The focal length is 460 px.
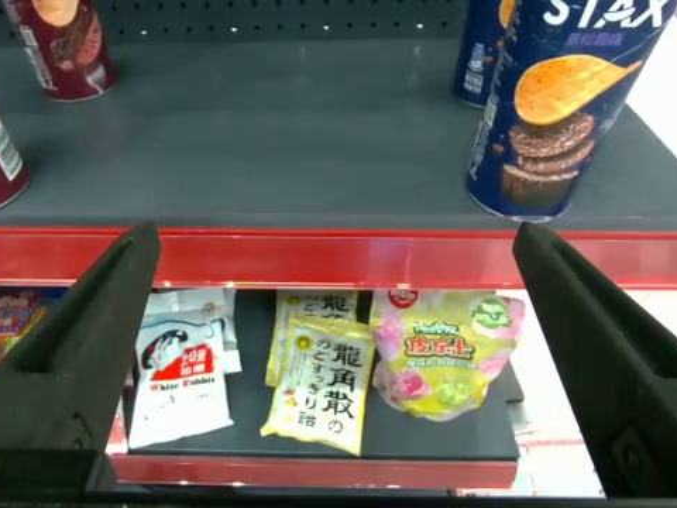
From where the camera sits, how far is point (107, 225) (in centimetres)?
28.6

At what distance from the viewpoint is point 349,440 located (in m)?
0.628

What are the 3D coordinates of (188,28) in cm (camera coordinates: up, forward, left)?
(24.6, 49.6, 16.4)

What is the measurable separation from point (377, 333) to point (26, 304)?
57.2 centimetres

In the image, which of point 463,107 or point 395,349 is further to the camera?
point 395,349

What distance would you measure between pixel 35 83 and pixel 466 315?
20.74 inches

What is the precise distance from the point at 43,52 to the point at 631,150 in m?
0.476

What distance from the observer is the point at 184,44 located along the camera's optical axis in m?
0.501

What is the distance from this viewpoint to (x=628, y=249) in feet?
1.036

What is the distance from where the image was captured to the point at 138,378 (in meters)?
0.650

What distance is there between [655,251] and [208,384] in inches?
21.35

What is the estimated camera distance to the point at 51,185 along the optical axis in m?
0.312

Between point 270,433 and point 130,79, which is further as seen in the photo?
point 270,433

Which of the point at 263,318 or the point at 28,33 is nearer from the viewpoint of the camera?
the point at 28,33

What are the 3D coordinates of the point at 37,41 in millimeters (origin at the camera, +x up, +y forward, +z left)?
(177, 367, 250)

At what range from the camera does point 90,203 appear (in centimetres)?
29.7

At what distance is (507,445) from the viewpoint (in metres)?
0.661

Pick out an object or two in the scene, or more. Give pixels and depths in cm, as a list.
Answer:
- lip (301,253): 29.1 cm
- blue can (570,106): 24.8 cm
